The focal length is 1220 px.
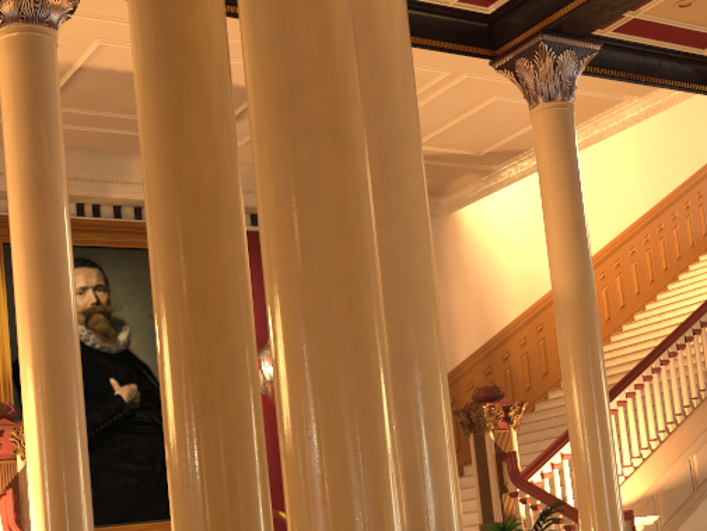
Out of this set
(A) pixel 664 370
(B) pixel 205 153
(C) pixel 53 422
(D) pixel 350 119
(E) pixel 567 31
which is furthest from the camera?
(A) pixel 664 370

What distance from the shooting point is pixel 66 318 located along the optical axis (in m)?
7.32

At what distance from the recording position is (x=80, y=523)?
23.1 ft

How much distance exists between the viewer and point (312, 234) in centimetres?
356

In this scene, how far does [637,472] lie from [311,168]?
8418 mm

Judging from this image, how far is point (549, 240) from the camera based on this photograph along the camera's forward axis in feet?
32.1

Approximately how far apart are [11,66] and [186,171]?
3.69 m

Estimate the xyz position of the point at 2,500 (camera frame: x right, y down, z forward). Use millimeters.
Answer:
(-2271, 1547, 8002)

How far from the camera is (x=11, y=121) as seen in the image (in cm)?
755

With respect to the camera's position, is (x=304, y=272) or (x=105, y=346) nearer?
(x=304, y=272)

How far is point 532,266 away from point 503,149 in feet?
8.98

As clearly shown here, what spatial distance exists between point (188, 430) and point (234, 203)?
0.83 m

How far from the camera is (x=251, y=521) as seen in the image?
4.11 meters

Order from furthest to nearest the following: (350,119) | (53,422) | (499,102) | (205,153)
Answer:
(499,102) → (53,422) → (205,153) → (350,119)

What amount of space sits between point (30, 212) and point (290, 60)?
4.10 m

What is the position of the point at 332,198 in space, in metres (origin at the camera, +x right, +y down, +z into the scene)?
(-0.06, -0.19, 3.60)

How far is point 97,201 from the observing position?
12908mm

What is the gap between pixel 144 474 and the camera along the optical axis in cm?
1249

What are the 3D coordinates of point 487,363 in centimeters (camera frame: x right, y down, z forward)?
(175, 126, 1550)

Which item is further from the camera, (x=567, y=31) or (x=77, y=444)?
(x=567, y=31)

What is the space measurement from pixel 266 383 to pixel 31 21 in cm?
643

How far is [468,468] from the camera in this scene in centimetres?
1481
